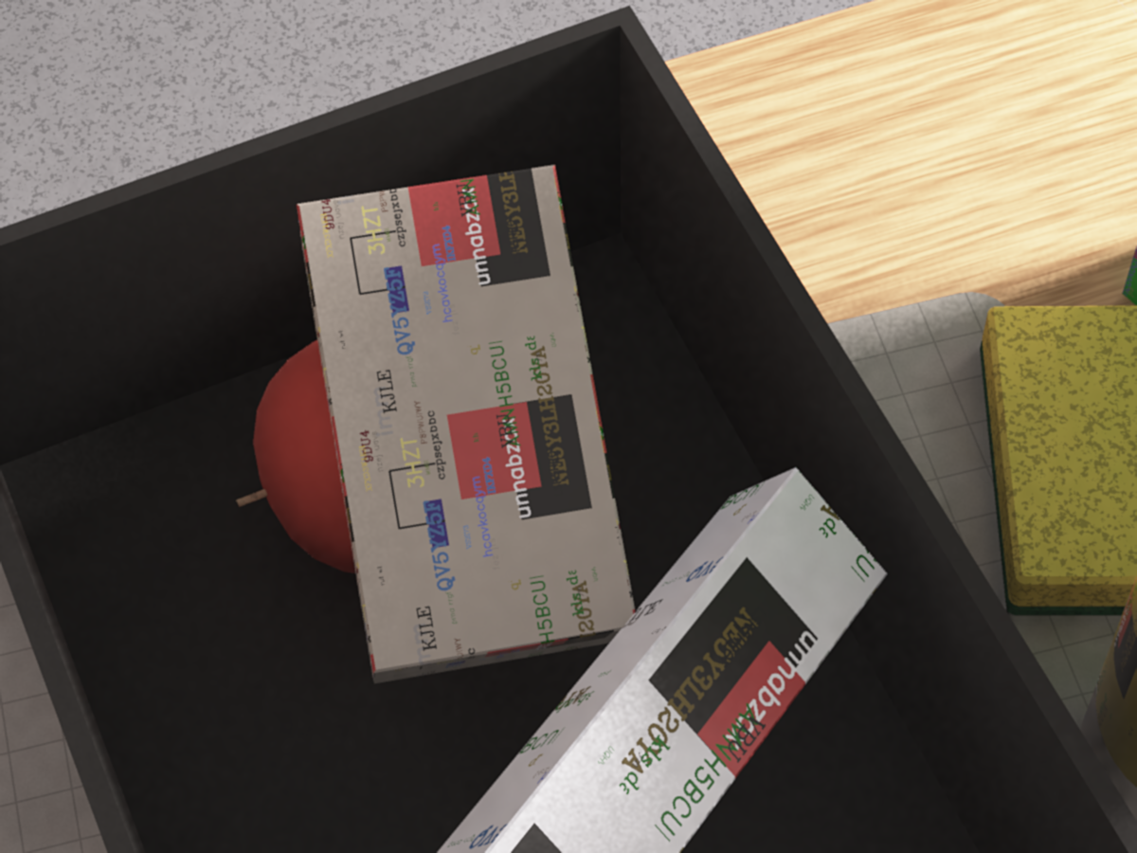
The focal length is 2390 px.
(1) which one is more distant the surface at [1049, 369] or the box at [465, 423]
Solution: The surface at [1049, 369].
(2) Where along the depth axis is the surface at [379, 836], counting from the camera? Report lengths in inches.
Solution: 30.8 inches.
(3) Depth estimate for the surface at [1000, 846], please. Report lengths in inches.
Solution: 29.6 inches.
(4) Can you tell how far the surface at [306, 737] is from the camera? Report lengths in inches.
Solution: 31.5 inches.
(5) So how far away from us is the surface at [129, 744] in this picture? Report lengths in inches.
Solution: 31.5 inches.
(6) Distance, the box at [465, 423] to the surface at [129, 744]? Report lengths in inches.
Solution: 7.3 inches.
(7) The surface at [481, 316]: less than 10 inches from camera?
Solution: No.
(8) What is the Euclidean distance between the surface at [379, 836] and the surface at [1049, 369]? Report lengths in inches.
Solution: 11.3 inches.
